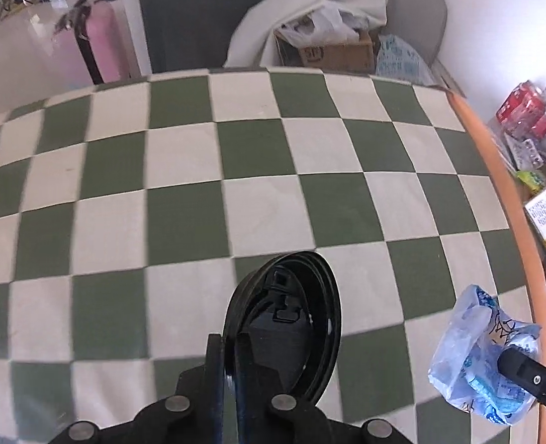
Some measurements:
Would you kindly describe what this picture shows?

A black gripper is at a black lid above a green and cream checkered surface, with a crumpled bluish wrapper held by another black gripper on the right and a brown box in the background.

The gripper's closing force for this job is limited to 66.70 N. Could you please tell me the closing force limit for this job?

66.70 N

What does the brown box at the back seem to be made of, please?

Cardboard

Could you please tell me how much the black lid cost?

The photo can't show its price.

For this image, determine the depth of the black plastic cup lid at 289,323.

It's roughly 13.3 cm from the lens.

